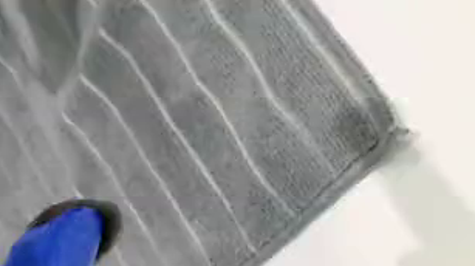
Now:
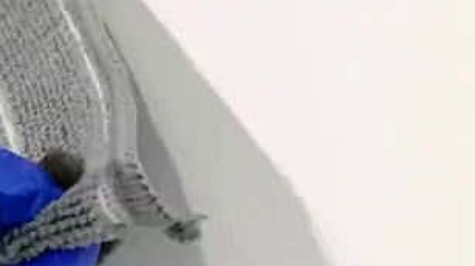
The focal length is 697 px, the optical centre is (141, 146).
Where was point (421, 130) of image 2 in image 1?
out of view
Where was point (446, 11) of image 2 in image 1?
out of view
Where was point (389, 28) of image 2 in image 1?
out of view
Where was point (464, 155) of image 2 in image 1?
out of view
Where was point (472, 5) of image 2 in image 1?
out of view
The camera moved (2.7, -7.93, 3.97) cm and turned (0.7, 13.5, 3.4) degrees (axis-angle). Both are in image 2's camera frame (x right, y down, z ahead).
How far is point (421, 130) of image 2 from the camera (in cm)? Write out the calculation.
Same point in image 1: out of view, so can't triangulate
Estimated depth ~ 15.2 cm
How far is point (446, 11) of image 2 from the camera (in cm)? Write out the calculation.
Same point in image 1: out of view, so can't triangulate
Estimated depth ~ 14.4 cm
